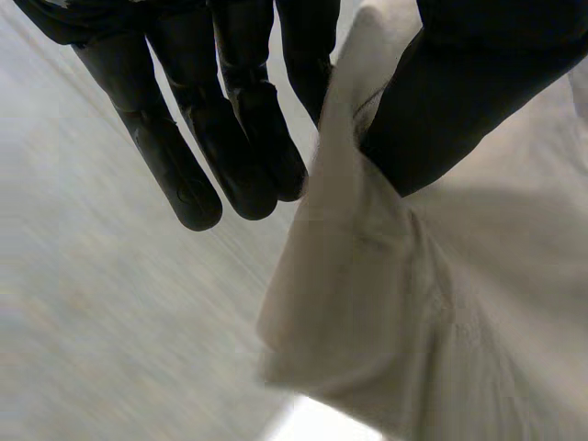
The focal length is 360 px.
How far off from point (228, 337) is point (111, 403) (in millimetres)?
211

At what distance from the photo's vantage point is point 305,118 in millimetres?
798

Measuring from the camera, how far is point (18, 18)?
2.063ft

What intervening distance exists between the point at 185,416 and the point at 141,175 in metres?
0.43

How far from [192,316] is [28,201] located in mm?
334

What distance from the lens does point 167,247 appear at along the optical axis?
25.71 inches

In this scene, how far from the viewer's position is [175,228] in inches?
26.05

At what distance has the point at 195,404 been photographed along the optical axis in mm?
624

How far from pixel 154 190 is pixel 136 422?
395 millimetres

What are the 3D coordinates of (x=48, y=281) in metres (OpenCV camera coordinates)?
(-0.403, 0.095, 0.584)

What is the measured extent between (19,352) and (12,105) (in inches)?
16.05

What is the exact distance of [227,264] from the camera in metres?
0.68

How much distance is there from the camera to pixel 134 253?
0.63m

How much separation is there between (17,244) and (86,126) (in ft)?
0.76

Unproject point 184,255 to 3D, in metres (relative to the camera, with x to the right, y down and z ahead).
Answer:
(-0.202, 0.059, 0.660)

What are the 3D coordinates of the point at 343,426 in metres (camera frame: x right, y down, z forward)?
(0.076, 0.319, 0.561)

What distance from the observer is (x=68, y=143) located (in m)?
0.62

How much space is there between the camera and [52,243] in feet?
1.95
